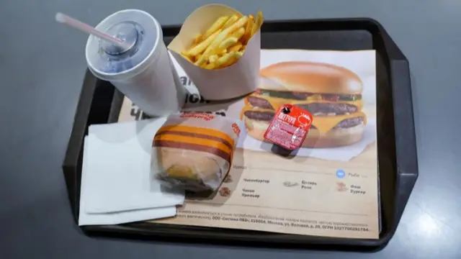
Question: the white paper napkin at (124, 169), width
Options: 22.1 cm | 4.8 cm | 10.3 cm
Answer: 10.3 cm

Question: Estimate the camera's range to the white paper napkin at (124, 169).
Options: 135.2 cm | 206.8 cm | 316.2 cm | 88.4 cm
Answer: 88.4 cm

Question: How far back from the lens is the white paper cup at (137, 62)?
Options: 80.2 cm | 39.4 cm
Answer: 80.2 cm

